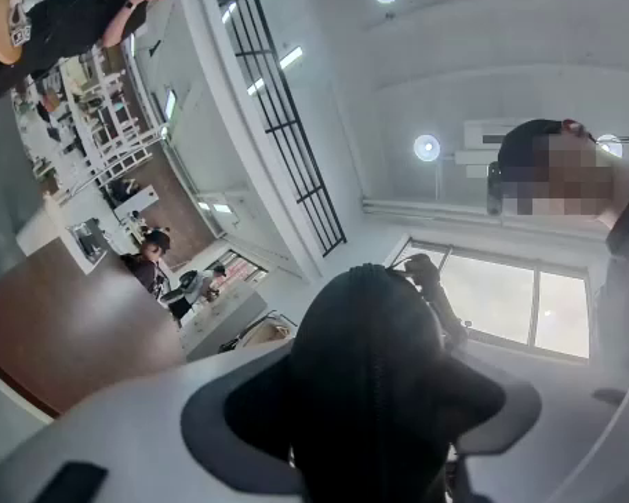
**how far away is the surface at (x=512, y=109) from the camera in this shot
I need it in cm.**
223

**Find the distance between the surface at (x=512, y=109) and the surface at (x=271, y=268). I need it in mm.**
6248

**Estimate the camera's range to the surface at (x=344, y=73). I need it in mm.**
3638

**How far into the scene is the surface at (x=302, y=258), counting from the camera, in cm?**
385

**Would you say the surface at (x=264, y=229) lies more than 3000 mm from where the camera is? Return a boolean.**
true

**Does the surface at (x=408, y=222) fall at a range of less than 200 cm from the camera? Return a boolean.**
false

